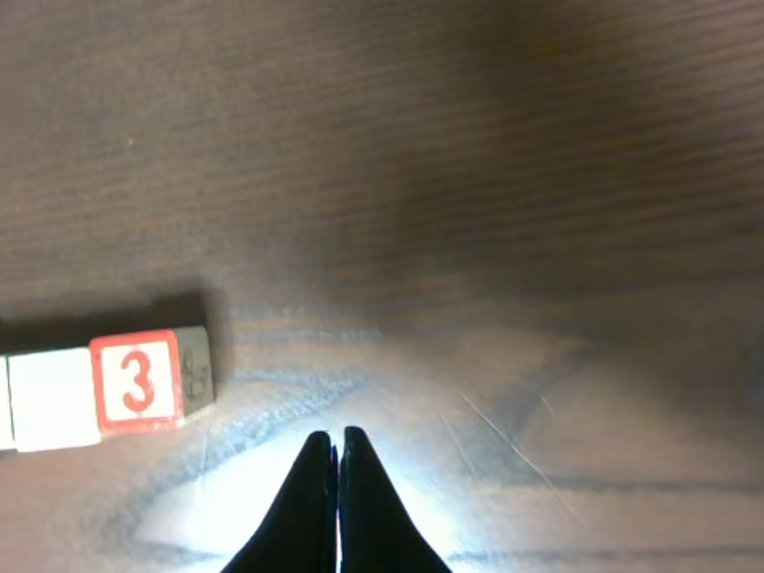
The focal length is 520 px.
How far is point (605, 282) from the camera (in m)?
0.178
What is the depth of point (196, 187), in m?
0.195
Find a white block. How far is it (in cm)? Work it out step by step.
Location: (51, 374)
Edges: (48, 353), (58, 448)
Apparent span = sqrt((58 - 48)^2 + (448 - 353)^2) = 96 px
Real span ≈ 3.1 cm
Distance = focal length * real span / apparent span = 520 * 3.1 / 96 = 16.8 cm
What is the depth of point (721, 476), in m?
0.170
